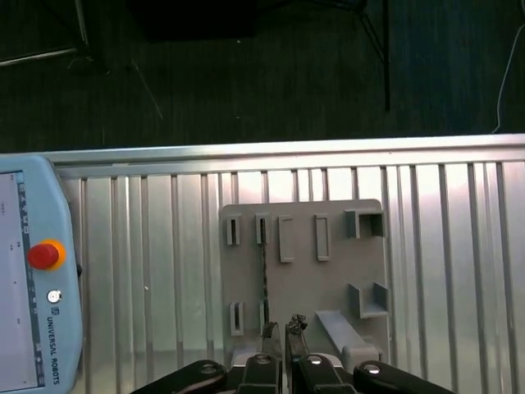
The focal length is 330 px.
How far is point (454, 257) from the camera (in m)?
0.427
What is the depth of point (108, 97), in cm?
130.4
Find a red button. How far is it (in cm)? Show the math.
Position in the image: (43, 256)
Edge pixels: (43, 243), (43, 269)
Apparent span = 269 - 243 = 26 px
Real span: about 3.0 cm
Depth = focal length * real span / apparent span = 330 * 3.0 / 26 = 38.1 cm
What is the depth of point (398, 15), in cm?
133.0
